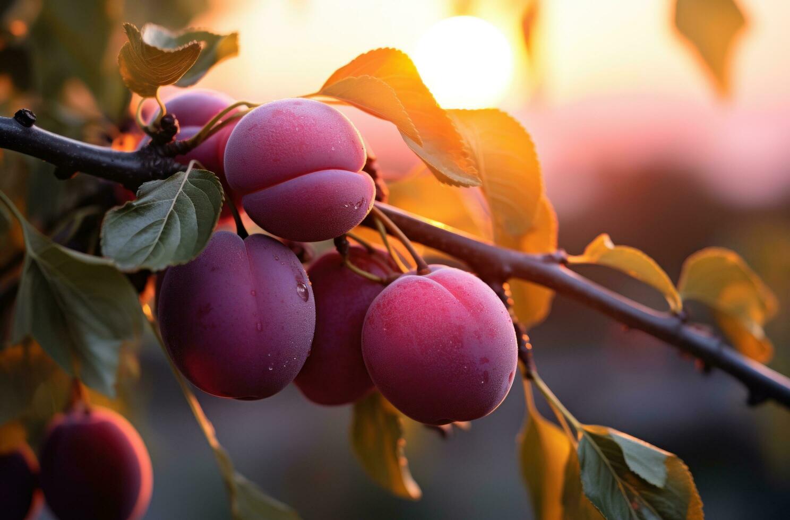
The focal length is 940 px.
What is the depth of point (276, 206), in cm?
27.3
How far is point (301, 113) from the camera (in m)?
0.28
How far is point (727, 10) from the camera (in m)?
0.36
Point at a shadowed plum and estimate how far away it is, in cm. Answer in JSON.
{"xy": [239, 317], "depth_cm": 27.0}
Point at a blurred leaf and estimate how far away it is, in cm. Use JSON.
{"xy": [417, 110], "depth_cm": 29.4}
